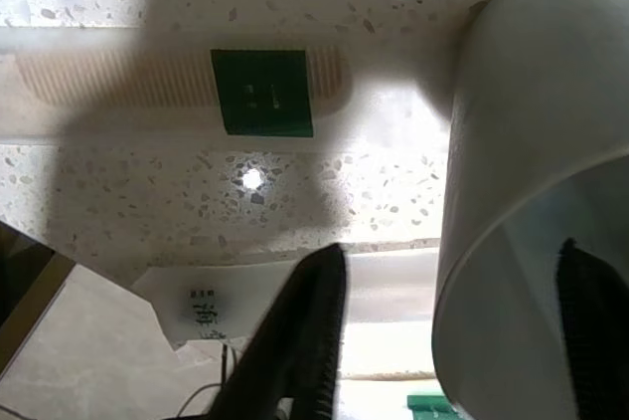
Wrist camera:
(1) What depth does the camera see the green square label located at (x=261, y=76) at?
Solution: Approximately 19.8 cm
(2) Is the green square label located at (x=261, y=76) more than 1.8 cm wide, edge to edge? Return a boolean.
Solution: True
